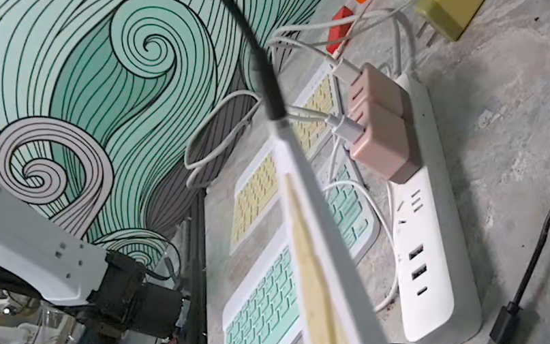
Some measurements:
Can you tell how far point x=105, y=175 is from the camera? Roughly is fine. 91 cm
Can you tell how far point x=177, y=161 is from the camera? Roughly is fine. 92 cm
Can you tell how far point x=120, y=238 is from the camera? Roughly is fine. 96 cm
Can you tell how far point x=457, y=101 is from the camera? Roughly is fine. 33 cm
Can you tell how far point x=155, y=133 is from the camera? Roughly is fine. 89 cm
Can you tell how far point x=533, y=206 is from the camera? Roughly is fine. 23 cm
